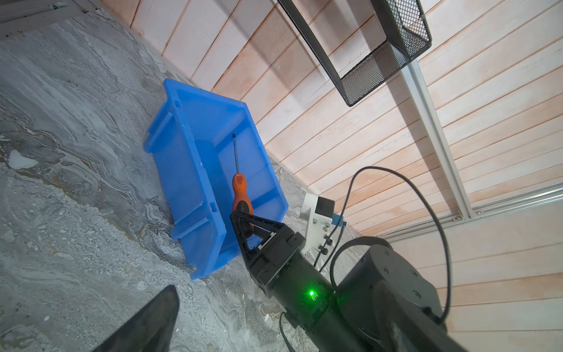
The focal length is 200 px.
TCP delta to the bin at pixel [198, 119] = left by 13 cm, up by 2 cm, forward by 29 cm
